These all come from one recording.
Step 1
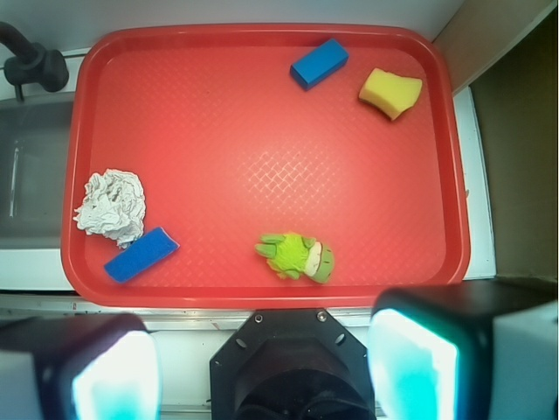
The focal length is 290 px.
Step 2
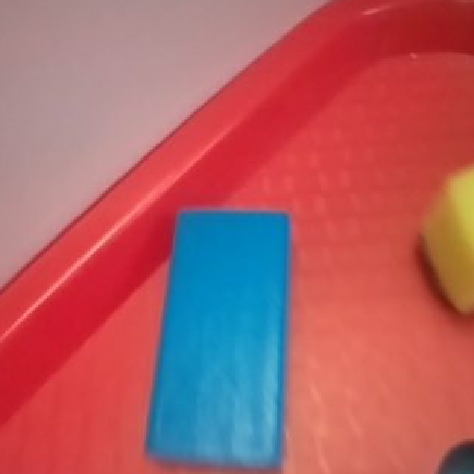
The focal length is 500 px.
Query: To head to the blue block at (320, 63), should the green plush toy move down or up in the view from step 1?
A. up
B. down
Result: A.
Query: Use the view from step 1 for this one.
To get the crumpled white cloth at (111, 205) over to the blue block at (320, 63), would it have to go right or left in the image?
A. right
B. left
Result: A.
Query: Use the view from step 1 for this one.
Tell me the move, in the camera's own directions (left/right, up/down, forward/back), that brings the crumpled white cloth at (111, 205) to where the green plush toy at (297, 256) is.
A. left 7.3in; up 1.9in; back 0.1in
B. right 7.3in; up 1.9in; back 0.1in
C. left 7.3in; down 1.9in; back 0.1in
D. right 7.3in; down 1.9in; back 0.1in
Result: D.
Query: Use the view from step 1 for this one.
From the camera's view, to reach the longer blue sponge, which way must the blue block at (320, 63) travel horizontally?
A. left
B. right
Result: A.
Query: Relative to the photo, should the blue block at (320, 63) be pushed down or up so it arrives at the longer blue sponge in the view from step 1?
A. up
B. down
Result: B.
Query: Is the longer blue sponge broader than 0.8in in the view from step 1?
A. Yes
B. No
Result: A.
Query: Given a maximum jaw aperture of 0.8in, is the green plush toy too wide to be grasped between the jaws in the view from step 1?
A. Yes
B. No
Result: A.
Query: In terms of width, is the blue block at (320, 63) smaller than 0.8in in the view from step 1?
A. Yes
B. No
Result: B.
